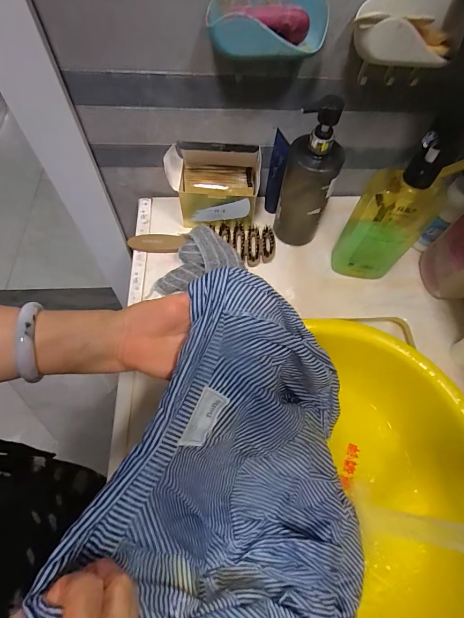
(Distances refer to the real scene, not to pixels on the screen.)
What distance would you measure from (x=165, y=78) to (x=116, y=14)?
0.283 ft

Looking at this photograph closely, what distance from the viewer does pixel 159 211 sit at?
534 millimetres

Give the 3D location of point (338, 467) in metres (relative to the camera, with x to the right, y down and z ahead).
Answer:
(0.143, 0.212, 0.453)

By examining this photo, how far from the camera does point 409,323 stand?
471 millimetres

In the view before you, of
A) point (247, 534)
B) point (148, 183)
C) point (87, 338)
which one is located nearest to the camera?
point (87, 338)

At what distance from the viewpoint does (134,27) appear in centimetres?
40.0

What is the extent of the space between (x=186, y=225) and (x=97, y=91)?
0.658 feet

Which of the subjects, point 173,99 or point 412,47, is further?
point 173,99

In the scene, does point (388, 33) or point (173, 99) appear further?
point (173, 99)

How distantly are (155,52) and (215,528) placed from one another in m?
0.60

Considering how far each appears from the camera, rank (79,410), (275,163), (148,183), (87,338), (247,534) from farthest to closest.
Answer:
(79,410) → (148,183) → (275,163) → (247,534) → (87,338)

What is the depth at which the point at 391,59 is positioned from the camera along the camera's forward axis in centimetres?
33.7

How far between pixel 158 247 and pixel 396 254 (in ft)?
1.09

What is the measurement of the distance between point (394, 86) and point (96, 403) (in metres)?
1.15

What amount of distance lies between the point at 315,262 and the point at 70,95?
0.39 meters

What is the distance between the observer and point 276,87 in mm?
396

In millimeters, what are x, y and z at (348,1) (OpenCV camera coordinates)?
(123, -325, 333)

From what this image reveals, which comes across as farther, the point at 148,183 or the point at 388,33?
the point at 148,183

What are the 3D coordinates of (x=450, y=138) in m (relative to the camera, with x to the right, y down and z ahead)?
(0.204, -0.160, 0.297)

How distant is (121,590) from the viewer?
232 millimetres

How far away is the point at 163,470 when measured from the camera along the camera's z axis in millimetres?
298

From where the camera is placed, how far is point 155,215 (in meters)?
0.53

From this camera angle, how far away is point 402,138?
466 mm
